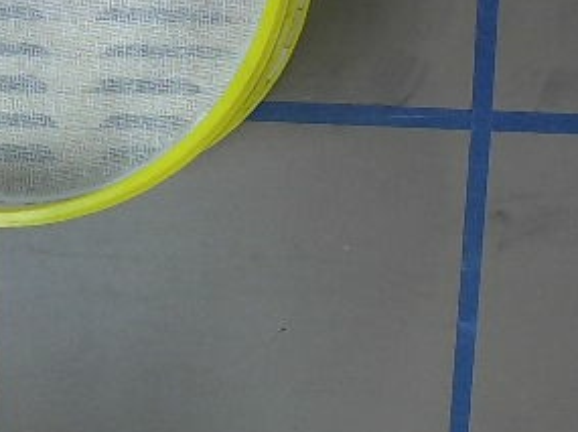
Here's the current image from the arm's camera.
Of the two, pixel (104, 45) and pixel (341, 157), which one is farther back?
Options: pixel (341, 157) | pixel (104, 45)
pixel (341, 157)
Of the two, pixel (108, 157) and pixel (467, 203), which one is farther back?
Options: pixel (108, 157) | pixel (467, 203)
pixel (467, 203)
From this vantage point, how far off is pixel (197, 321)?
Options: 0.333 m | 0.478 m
0.478 m
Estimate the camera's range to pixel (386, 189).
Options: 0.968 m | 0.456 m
0.456 m
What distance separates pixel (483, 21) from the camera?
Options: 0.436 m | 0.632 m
0.436 m
